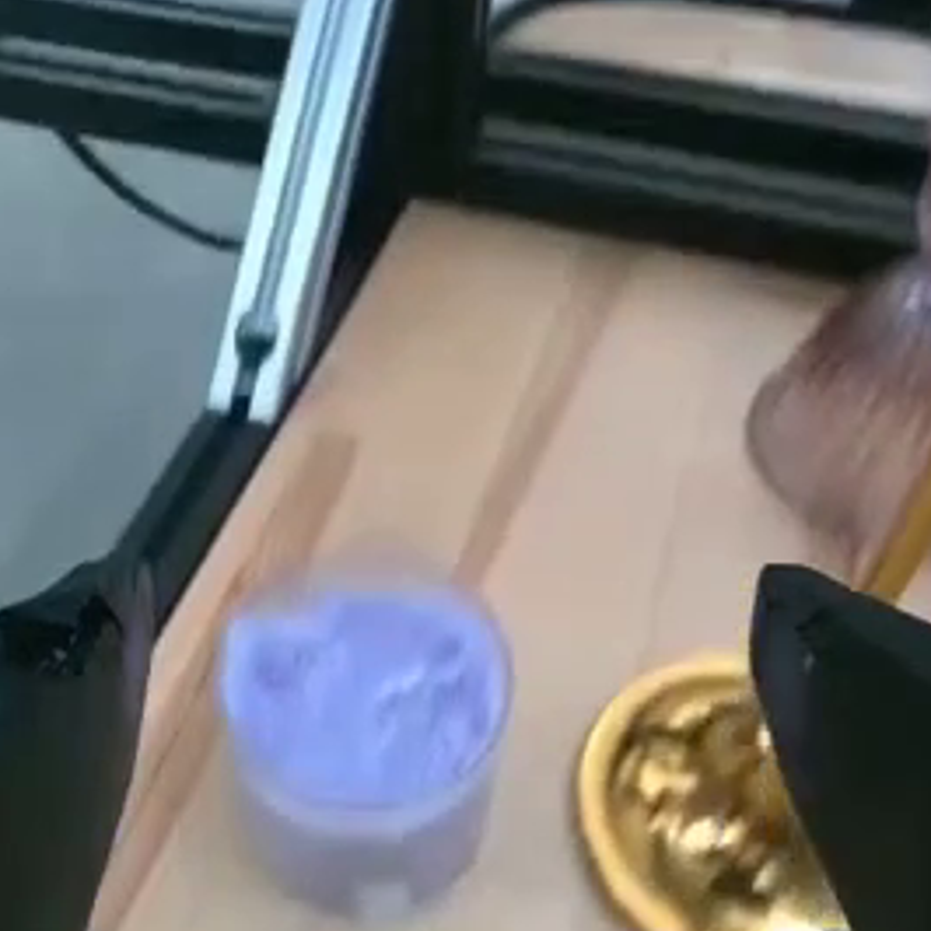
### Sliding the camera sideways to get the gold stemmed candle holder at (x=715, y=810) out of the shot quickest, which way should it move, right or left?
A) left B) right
A)

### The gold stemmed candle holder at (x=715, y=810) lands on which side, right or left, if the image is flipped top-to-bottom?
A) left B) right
B)

